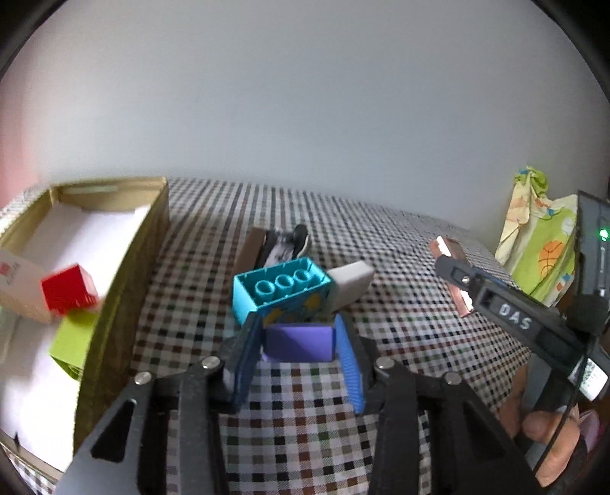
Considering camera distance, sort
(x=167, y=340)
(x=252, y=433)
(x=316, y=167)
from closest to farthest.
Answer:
1. (x=252, y=433)
2. (x=167, y=340)
3. (x=316, y=167)

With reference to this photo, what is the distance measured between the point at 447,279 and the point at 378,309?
82 mm

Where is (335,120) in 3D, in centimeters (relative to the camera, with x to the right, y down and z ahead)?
(6.2, -23.8, 34.9)

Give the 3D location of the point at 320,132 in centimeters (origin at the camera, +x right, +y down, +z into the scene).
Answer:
(3.6, -21.7, 36.0)

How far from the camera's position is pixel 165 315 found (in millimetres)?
155

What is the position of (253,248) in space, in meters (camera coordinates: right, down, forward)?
(-0.041, -0.009, 0.207)

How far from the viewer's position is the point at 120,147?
30.1 centimetres

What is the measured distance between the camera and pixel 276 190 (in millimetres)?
385

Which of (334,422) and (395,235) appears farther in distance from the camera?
(395,235)

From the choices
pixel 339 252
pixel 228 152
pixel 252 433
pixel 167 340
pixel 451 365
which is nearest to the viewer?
pixel 252 433

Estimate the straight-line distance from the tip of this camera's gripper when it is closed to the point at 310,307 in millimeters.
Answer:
43

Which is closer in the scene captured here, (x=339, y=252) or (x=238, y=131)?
(x=339, y=252)

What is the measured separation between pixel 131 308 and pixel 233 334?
7.8 centimetres

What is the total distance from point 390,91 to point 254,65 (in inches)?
9.49

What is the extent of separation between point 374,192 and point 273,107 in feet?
0.846

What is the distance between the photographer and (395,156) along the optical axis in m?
0.402

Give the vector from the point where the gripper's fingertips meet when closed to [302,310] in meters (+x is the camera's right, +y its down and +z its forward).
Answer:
(0.002, 0.003, 0.036)

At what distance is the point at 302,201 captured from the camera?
0.374 metres

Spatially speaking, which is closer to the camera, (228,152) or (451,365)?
(451,365)

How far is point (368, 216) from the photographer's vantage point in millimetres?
399

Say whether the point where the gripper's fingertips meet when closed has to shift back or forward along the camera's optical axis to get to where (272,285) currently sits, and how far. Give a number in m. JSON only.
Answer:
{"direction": "forward", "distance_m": 0.023}

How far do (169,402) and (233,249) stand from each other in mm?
187

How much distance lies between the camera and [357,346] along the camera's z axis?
0.289 feet

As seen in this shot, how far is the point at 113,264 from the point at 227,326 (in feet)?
0.418

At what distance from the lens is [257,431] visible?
0.109 metres

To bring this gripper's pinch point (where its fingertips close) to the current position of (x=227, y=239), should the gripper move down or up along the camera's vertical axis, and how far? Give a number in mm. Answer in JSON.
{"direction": "up", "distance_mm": 55}

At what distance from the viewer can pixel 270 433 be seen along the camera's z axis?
4.32 inches
